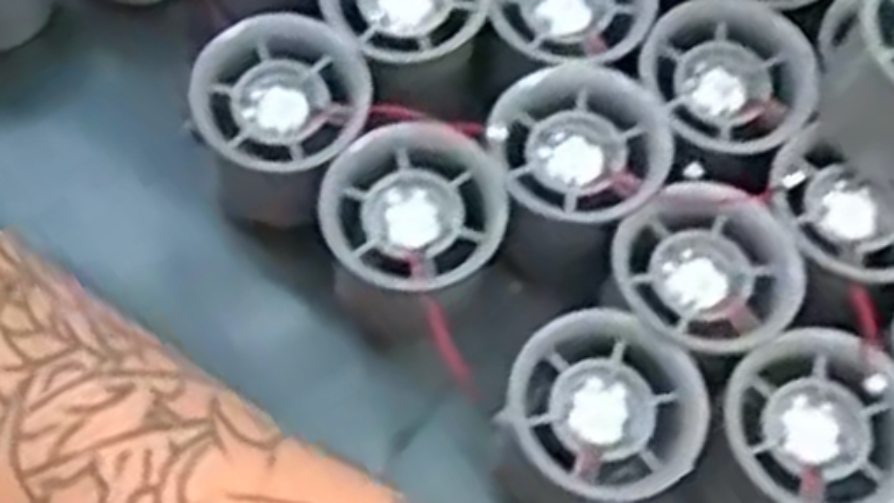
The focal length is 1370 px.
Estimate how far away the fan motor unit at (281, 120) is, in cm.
47.0
